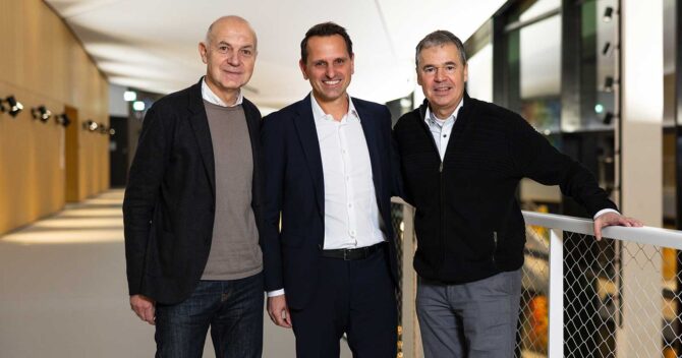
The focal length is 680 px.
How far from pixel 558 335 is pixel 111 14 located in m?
11.5

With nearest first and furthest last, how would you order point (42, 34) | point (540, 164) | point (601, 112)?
point (540, 164) → point (601, 112) → point (42, 34)

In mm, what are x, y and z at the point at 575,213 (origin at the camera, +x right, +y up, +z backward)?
(2730, -397, -7875)

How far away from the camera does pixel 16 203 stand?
9.61 meters

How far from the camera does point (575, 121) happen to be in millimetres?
7766

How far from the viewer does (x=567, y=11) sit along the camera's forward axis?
7.63 m

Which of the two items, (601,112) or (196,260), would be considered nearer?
(196,260)

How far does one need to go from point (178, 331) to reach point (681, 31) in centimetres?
507

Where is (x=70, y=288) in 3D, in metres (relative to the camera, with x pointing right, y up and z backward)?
(-2.19, -0.89, -5.48)

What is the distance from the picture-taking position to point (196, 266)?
73.3 inches

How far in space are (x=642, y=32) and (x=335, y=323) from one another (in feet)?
15.8

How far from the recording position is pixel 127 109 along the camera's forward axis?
2288 centimetres

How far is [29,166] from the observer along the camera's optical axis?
10.2 m

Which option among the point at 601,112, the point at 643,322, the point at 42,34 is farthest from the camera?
the point at 42,34

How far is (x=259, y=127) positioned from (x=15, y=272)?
5.10 metres

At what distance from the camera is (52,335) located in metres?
4.12

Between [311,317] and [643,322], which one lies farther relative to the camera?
[643,322]

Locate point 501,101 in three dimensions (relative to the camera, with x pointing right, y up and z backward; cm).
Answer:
(225, 109, -948)

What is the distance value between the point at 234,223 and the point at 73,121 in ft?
46.4

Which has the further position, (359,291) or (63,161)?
(63,161)

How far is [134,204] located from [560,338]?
4.35ft

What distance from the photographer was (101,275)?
6062 millimetres

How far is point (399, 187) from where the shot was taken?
2080 millimetres
